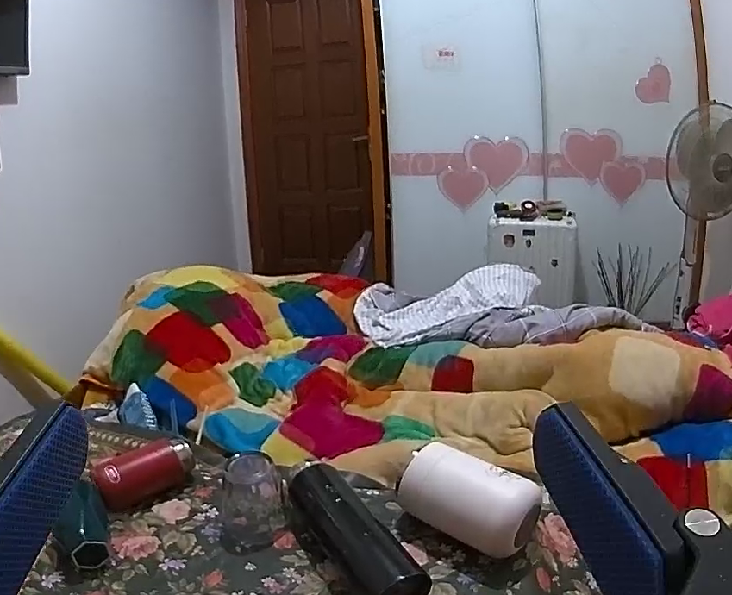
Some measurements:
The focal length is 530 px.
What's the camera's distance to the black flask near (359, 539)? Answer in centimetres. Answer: 46 centimetres.
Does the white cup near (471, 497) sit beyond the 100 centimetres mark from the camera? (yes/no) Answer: No.
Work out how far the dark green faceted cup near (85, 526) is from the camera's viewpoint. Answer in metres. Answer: 0.46 metres.
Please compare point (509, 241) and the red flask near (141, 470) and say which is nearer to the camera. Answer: The red flask near (141, 470).
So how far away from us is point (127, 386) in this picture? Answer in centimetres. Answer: 100 centimetres.
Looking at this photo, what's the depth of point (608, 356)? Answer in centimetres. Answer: 83 centimetres.
